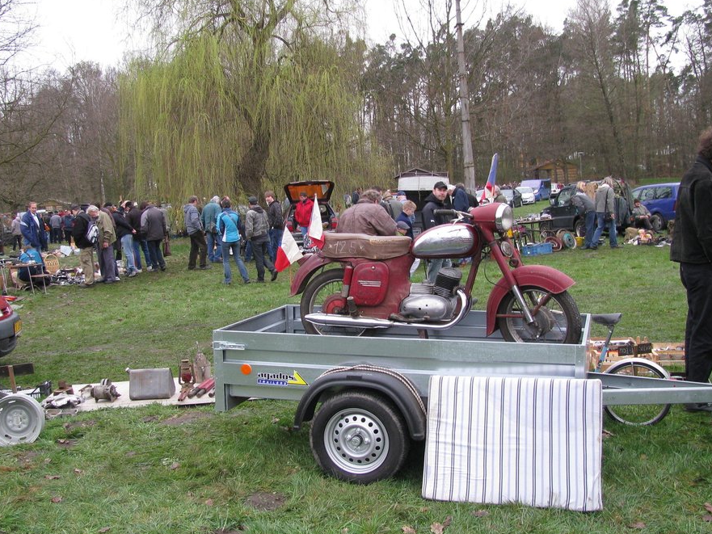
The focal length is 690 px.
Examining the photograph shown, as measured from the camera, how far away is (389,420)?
4.03m

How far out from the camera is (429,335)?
568cm

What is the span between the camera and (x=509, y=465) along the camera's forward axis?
3.80 meters

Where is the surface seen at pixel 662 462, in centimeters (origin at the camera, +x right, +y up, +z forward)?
(191, -122, 426)

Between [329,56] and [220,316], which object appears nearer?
[220,316]

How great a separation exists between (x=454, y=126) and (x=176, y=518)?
67.4ft

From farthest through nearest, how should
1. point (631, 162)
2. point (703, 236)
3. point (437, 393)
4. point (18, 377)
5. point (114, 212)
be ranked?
1. point (631, 162)
2. point (114, 212)
3. point (18, 377)
4. point (703, 236)
5. point (437, 393)

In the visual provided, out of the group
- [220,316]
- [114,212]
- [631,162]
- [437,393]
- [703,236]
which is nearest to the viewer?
[437,393]

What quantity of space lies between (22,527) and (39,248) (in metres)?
18.0

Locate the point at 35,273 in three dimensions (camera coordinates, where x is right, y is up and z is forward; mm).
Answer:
(-7215, -146, 15460)

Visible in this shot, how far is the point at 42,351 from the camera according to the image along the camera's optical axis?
915 centimetres

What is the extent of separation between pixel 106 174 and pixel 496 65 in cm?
2723

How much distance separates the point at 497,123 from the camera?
87.2 feet

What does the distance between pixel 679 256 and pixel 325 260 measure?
2805 millimetres

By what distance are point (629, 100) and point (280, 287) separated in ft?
117

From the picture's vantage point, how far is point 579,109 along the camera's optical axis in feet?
144

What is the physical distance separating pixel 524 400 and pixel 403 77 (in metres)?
22.3

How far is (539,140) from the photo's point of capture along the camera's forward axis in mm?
49865

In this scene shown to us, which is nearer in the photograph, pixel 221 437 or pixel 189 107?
pixel 221 437

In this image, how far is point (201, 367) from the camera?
22.0 feet

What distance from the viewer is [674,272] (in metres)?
12.2

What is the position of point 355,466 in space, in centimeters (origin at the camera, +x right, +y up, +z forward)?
(0, -123, 422)
